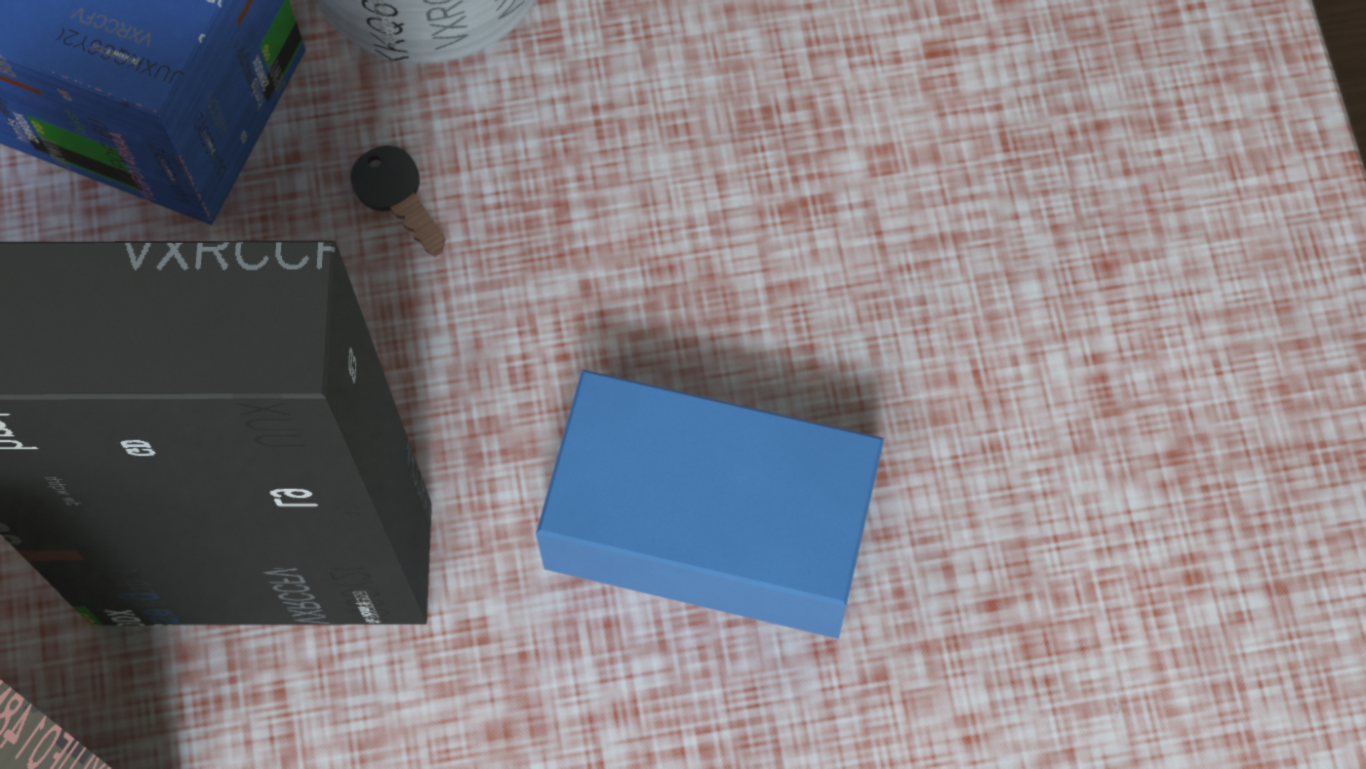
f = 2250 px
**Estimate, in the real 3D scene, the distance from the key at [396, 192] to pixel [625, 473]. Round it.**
13 cm

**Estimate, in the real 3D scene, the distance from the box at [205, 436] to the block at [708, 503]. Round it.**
17 cm

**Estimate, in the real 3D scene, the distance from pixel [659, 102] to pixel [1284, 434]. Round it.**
21 cm

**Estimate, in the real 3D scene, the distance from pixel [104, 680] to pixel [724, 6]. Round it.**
28 cm

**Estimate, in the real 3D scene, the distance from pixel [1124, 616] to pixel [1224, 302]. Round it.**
10 cm

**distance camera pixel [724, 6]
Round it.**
71 cm

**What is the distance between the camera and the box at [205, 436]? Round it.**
49 cm

